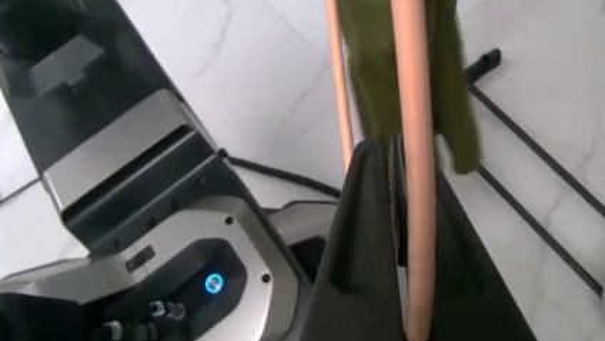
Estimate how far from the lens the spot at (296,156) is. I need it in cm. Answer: approximately 121.3 cm
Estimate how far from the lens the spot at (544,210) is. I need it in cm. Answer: approximately 102.7 cm
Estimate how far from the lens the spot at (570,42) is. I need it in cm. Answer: approximately 118.3 cm
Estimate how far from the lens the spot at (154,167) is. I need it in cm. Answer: approximately 43.7 cm
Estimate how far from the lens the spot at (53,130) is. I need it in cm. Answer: approximately 47.0 cm
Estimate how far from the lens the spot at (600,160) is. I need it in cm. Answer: approximately 104.3 cm
